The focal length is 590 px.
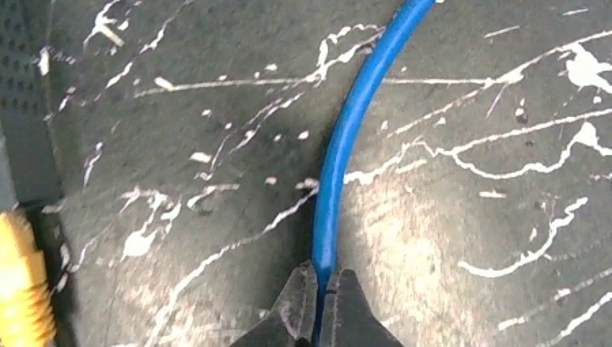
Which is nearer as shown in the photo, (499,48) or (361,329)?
(361,329)

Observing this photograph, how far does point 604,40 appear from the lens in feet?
0.523

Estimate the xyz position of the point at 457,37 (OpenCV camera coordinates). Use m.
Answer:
(0.041, -0.037, 0.159)

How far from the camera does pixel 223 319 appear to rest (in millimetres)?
161

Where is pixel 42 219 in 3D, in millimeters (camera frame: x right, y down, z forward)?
(-69, 12, 160)

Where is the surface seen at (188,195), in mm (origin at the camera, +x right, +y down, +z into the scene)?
(-31, 6, 160)

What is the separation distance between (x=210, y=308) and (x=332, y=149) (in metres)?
0.054

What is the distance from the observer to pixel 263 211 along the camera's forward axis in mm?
160

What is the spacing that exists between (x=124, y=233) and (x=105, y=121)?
0.030 m

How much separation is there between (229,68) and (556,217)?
99 millimetres

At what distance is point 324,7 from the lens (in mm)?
159

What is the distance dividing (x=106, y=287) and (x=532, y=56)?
13.1cm

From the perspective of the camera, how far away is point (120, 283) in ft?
0.526

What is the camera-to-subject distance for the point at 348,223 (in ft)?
0.525

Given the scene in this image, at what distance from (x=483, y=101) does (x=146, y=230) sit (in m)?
0.097

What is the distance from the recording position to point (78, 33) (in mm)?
159

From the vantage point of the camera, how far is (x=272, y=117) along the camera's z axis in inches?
6.29

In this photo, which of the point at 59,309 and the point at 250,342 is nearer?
the point at 250,342

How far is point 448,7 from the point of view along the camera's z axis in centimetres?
15.9

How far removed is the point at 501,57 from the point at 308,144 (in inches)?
2.28

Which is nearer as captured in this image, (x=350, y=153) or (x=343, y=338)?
(x=343, y=338)
